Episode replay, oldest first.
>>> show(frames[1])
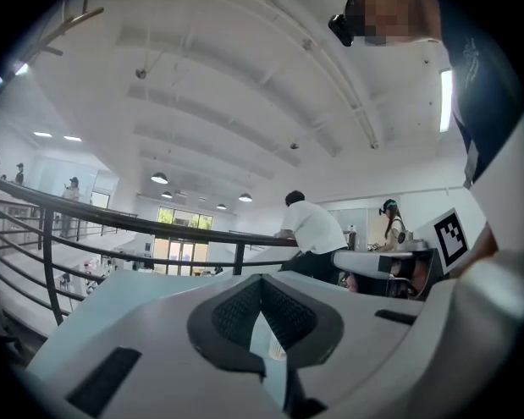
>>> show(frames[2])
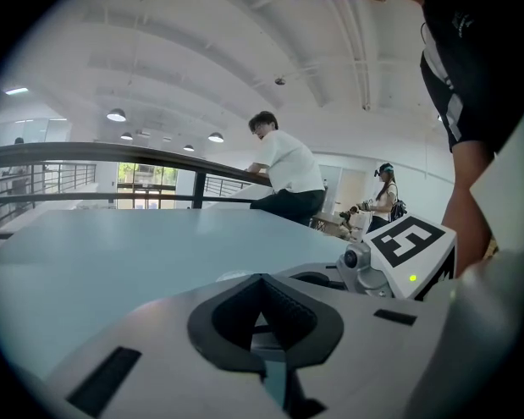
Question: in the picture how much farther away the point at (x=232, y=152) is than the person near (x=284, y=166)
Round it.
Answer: The gap is 392 cm.

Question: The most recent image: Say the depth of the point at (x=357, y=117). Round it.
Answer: 237 cm.

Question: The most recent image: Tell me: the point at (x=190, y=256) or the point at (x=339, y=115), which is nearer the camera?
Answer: the point at (x=190, y=256)

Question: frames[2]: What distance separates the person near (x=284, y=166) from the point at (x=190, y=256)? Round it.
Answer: My estimate is 90 cm.

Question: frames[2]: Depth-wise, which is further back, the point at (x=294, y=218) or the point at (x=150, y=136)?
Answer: I think the point at (x=150, y=136).

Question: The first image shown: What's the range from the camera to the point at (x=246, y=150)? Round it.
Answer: About 407 cm from the camera.

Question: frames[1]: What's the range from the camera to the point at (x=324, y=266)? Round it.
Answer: Close to 95 cm.

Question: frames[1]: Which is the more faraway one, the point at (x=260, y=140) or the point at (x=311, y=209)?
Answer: The point at (x=260, y=140) lies farther out.

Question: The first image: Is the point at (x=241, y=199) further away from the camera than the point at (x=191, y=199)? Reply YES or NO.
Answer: NO

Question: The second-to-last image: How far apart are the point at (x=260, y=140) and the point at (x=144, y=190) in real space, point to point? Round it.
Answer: Straight line: 621 cm.

